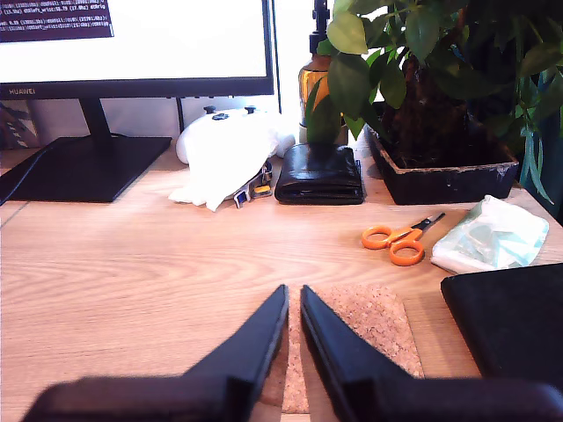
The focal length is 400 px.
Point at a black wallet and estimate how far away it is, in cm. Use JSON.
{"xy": [318, 174], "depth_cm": 43.1}
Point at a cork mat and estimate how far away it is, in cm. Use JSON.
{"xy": [369, 321], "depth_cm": 27.9}
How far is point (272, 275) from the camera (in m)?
0.33
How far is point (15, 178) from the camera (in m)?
0.51
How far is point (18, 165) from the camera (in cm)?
54.3
